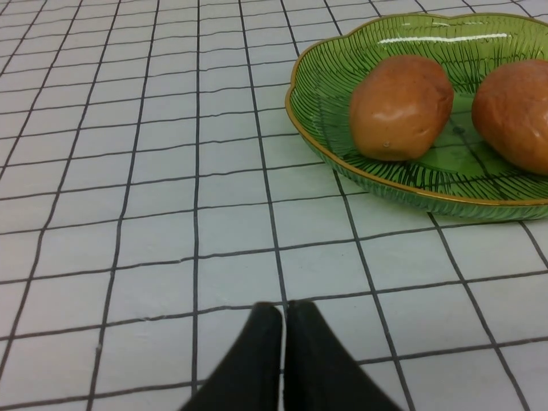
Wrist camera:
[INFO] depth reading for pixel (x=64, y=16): 60.0 cm
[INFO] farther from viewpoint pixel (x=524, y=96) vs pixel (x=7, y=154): pixel (x=7, y=154)
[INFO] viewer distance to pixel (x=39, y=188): 36.1 cm
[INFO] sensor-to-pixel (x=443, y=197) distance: 27.0 cm
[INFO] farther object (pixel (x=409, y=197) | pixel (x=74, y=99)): pixel (x=74, y=99)
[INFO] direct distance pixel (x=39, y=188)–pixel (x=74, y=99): 12.2 cm
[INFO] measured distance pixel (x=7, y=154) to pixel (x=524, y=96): 36.1 cm
